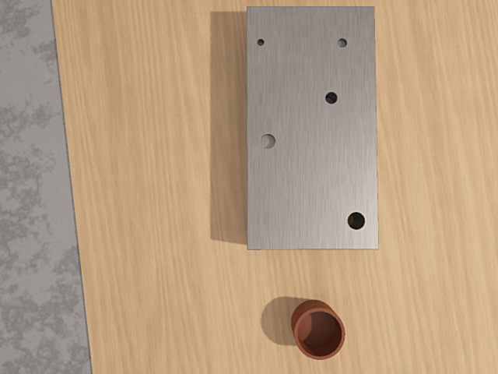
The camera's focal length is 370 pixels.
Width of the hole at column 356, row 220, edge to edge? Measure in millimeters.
11
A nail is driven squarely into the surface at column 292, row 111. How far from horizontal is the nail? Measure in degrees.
90
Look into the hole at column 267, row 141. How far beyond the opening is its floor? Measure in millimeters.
4
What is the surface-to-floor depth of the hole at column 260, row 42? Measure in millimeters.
5
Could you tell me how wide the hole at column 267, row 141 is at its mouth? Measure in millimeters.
10
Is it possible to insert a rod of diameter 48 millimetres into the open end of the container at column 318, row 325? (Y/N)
N
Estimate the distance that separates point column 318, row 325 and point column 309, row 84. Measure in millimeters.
164
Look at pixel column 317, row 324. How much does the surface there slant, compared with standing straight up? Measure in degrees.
90
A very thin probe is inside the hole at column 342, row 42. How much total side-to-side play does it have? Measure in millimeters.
6
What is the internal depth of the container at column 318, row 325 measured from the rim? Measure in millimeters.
18
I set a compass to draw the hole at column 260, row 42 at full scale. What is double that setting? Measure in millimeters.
5
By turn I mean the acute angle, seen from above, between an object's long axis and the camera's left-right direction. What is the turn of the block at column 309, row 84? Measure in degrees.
90
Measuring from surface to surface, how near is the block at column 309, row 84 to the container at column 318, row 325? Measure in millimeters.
38
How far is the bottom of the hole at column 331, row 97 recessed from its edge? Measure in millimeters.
14
